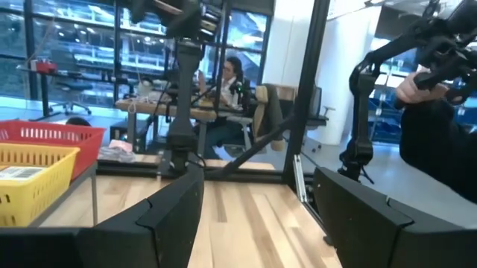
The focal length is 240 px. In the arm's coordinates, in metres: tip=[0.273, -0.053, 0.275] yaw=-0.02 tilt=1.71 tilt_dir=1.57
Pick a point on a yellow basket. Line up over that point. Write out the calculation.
Yellow basket: at (28, 196)
Going straight down, the gripper lands: below the picture
Offset right in the picture ≈ -0.207 m
Offset up in the picture ≈ 0.111 m
Picture right, in the arm's axes = (cos(yaw), sin(yaw)) = (cos(-0.02), sin(-0.02)) = (1.000, -0.020)
Picture up, in the arm's axes = (-sin(yaw), cos(yaw)) = (0.020, 1.000)
Move = offset right · picture right + offset up · picture up = -0.207 · (1.000, -0.020) + 0.111 · (0.020, 1.000) = (-0.205, 0.115) m
Goal = tip + move = (0.273, -0.053) + (-0.205, 0.115) = (0.068, 0.062) m
Distance to move = √((-0.205)² + 0.115²) = 0.235 m
Lined up already (within 0.02 m)? 0.235 ≥ 0.02, so no
